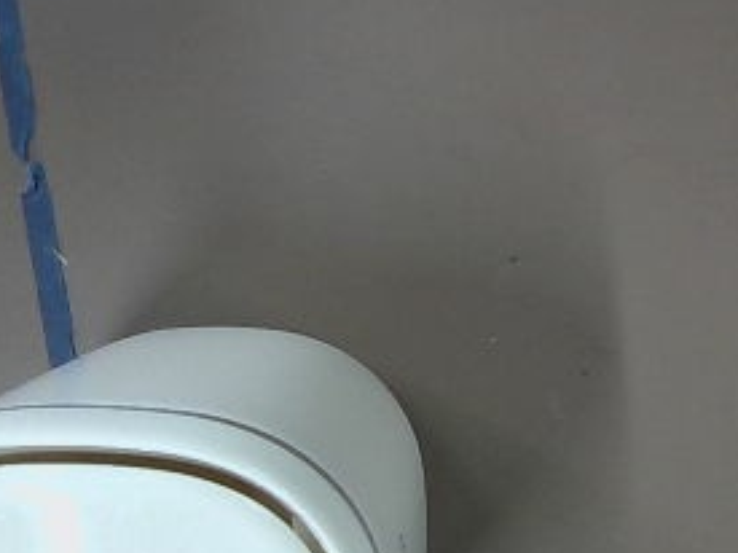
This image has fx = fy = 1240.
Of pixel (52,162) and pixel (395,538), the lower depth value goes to pixel (395,538).
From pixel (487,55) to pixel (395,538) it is 15cm.
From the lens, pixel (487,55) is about 39cm away.
